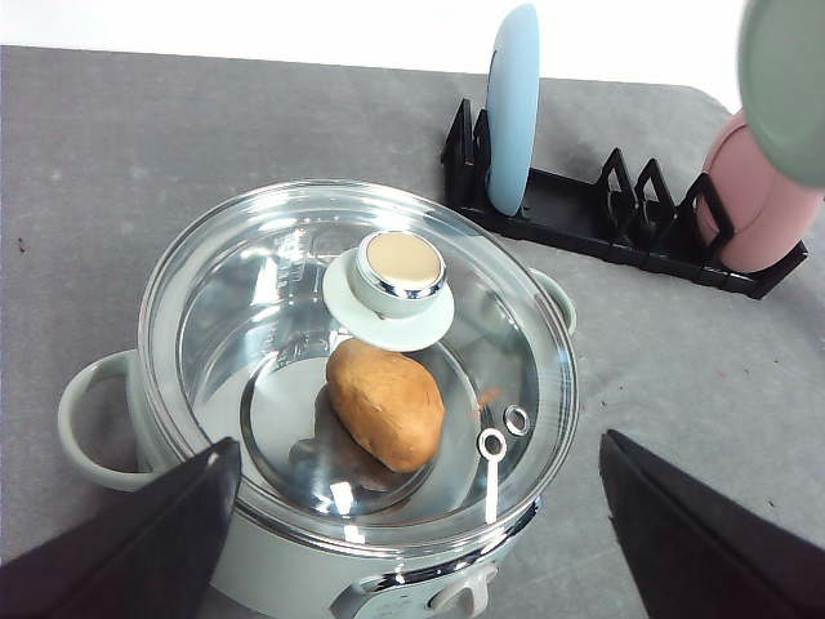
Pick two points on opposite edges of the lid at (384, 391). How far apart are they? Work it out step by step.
True span ~ 23.6 cm
Edge pixels: (197, 220), (519, 514)
Span in the image = sqrt((519 - 197)**2 + (514 - 220)**2) = 436 px
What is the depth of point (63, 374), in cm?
40.6
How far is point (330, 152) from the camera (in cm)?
65.2
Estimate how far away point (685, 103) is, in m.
1.036
